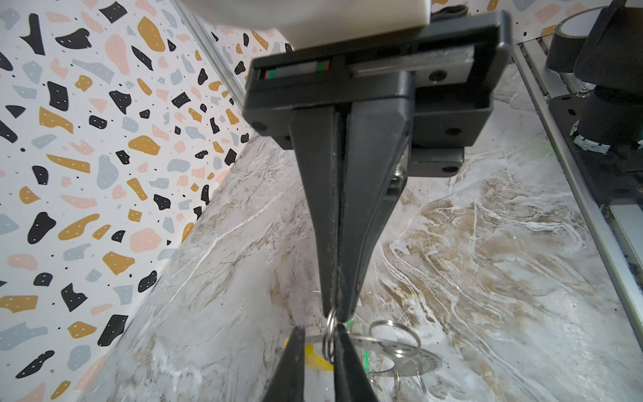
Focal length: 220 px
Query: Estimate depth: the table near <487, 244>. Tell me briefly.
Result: Roughly 11.0 inches from the viewpoint.
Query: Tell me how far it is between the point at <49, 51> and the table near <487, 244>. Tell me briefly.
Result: approx 30.3 inches
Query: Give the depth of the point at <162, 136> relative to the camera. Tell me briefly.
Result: Roughly 22.1 inches from the viewpoint.
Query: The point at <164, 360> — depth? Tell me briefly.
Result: Looks like 14.6 inches.
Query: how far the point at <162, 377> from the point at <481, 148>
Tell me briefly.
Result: approx 24.4 inches
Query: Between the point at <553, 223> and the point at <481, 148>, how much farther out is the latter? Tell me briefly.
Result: Looks like 4.1 inches.
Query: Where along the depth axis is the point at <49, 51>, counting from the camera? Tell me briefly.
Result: That's 15.9 inches.
